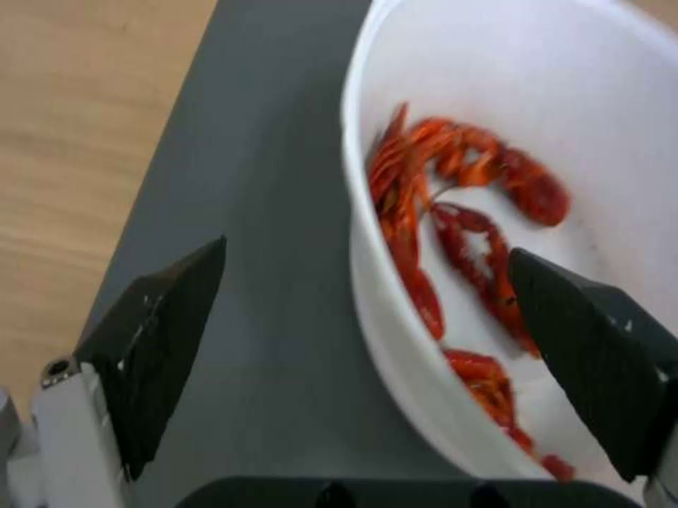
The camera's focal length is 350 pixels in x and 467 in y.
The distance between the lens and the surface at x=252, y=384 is 0.19 m.
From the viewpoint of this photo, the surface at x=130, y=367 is 0.08 m away.
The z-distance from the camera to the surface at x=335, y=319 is 0.22 m.
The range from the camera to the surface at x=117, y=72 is 0.26 m.
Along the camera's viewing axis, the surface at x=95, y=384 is 0.07 m out.
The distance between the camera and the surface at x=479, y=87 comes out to 0.24 m.
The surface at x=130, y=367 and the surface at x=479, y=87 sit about 0.24 m from each other.
